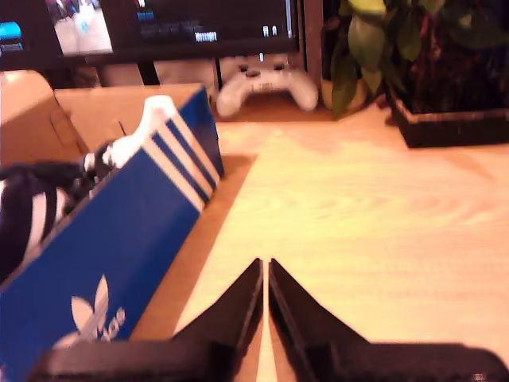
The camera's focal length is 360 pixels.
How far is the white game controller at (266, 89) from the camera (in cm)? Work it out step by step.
Physical span ~ 15.0 cm
Edge pixels: (219, 93), (315, 86)
Span in the image = sqrt((315 - 219)**2 + (93 - 86)**2) = 96 px
Distance from the camera = focal length * physical span / span in the image = 360 * 15.0 / 96 = 56.2 cm
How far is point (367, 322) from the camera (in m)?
0.256
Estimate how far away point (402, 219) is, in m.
0.335
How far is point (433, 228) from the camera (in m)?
0.321
